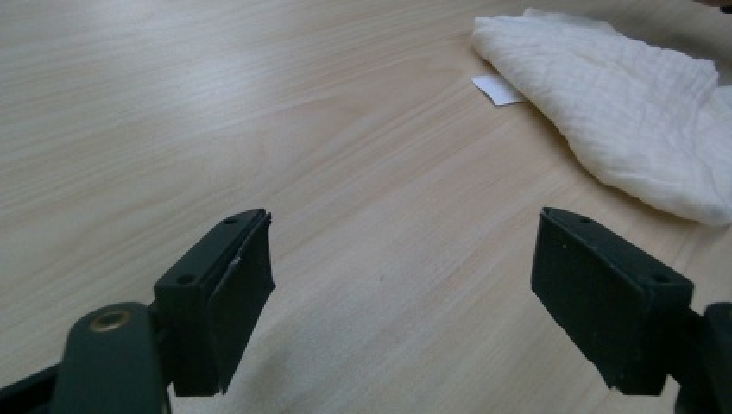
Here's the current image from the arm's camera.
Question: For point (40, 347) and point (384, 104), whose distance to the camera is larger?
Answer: point (384, 104)

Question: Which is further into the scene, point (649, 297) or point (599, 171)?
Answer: point (599, 171)

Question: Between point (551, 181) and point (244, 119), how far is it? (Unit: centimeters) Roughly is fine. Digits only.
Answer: 16

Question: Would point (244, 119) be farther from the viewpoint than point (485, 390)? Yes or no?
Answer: Yes.

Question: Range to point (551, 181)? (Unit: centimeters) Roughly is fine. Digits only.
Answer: 19

